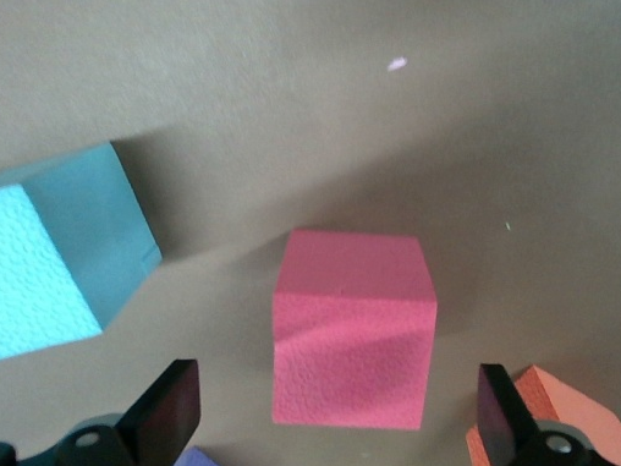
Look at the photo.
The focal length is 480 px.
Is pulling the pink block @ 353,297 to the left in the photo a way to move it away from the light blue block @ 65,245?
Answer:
No.
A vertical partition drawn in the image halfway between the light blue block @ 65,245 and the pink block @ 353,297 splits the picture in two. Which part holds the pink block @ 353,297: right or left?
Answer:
Right.
